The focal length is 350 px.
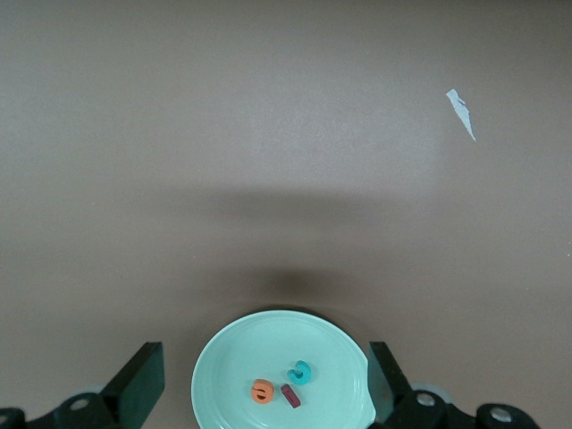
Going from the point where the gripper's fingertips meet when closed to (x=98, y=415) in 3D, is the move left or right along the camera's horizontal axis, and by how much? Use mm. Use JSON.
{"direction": "left", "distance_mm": 44}

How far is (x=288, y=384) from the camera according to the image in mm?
381

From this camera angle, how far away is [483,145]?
0.337 metres

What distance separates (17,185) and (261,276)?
0.279 metres

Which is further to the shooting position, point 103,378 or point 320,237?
point 103,378

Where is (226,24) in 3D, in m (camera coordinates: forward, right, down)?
(0.332, -0.060, -0.187)

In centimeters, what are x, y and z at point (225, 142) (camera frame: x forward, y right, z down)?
(34.9, -6.4, -7.6)

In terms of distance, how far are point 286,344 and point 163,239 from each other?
174 millimetres

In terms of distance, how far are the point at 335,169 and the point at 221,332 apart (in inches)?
7.99

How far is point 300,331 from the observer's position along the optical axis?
369 mm

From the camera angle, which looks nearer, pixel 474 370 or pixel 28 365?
pixel 474 370

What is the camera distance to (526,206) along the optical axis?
0.344m

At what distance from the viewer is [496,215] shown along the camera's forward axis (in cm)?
34.7

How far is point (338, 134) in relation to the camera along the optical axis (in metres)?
0.343

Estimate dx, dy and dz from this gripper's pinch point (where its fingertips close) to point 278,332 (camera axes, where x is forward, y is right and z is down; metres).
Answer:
(0.207, -0.001, 0.061)

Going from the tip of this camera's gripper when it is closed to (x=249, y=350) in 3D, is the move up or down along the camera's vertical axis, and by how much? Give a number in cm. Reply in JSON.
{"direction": "down", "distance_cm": 8.2}

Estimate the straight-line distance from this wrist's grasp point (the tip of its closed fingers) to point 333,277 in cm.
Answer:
21.0

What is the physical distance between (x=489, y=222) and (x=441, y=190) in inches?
2.36

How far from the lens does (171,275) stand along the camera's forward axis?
0.375 m

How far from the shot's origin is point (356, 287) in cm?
36.6

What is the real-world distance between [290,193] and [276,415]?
0.250m

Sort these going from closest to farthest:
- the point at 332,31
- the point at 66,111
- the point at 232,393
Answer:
the point at 332,31 < the point at 66,111 < the point at 232,393

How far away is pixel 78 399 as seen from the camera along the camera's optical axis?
0.339 feet

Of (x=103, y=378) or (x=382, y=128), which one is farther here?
(x=103, y=378)

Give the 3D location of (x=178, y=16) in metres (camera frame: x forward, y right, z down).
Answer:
(0.333, -0.107, -0.195)

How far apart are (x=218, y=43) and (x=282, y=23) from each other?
65 mm

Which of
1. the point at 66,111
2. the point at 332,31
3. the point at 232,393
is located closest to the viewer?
the point at 332,31
